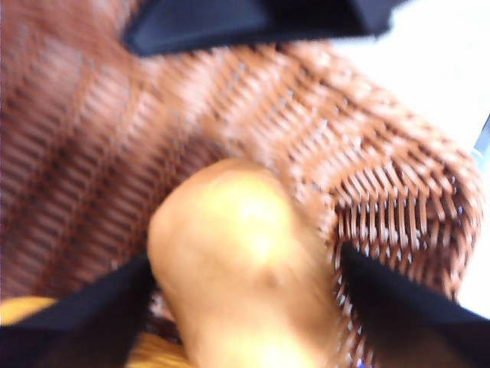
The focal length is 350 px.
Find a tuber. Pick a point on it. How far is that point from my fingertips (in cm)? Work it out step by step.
Where the fingertips would meet: pixel (250, 254), depth ≈ 13.3 cm
Tuber: pixel (245, 261), depth ≈ 9.5 cm
Ahead = object depth − fingertip depth = 9.5 − 13.3 = -3.8 cm
Right of the fingertips ≈ -0.1 cm
Down from the fingertips ≈ -0.6 cm
Distance = √(ahead² + right² + down²) = √((-3.8)² + (-0.1)² + (-0.6)²) = 3.8 cm
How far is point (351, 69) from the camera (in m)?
0.152
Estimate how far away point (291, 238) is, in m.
0.100
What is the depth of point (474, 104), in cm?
30.7
